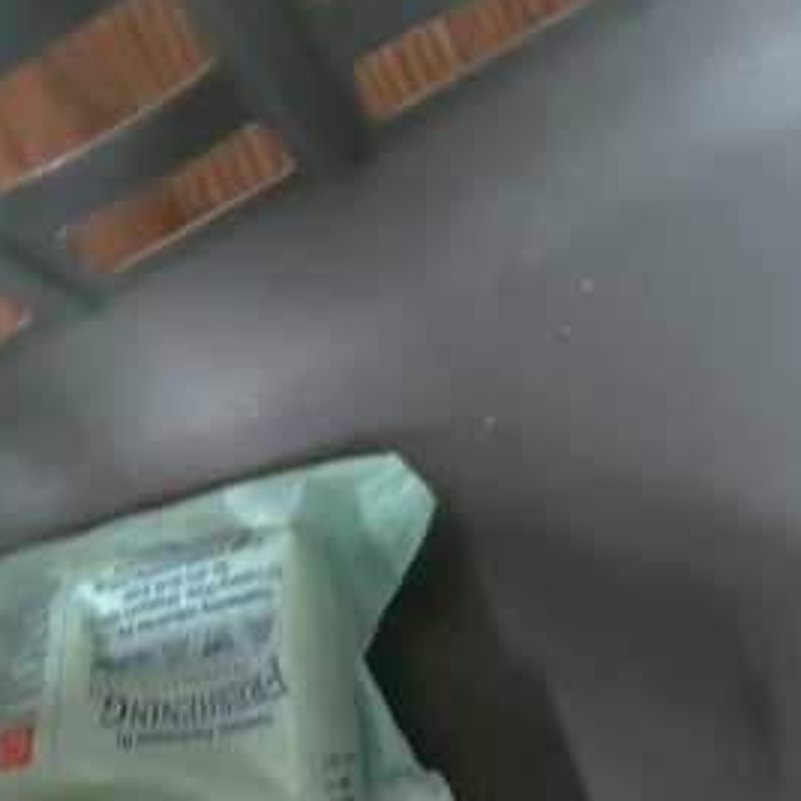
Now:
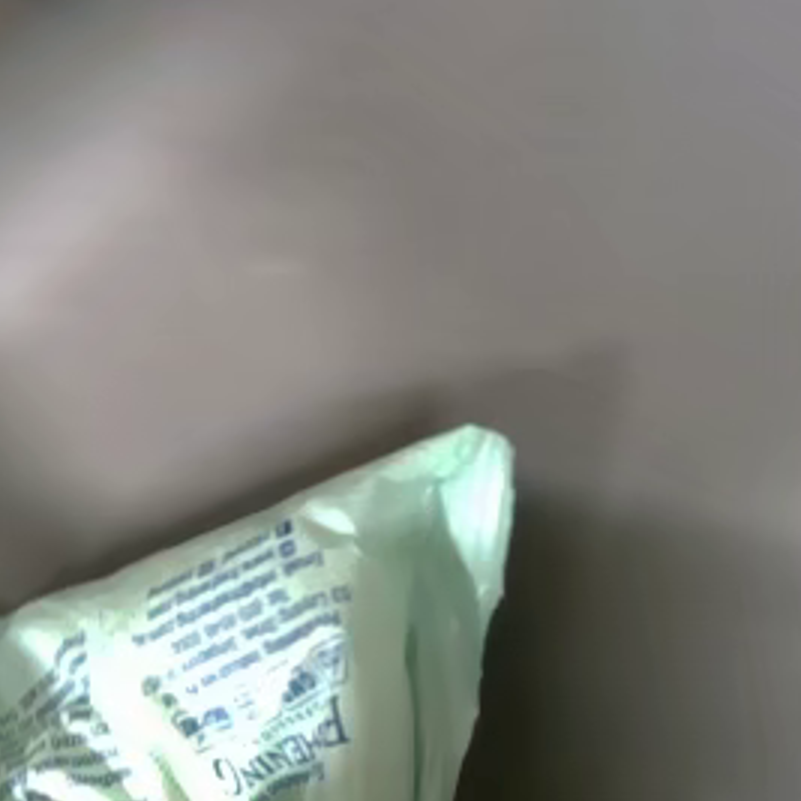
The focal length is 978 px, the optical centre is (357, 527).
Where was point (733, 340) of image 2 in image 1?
out of view
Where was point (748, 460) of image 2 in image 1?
out of view
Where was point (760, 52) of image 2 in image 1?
out of view
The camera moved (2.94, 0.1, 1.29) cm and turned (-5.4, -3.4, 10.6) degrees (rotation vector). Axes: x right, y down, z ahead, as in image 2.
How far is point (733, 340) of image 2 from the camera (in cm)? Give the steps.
Match in image 1: out of view, so can't triangulate
Estimated depth ≈ 9.9 cm
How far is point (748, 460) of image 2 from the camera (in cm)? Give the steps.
Match in image 1: out of view, so can't triangulate
Estimated depth ≈ 10.0 cm
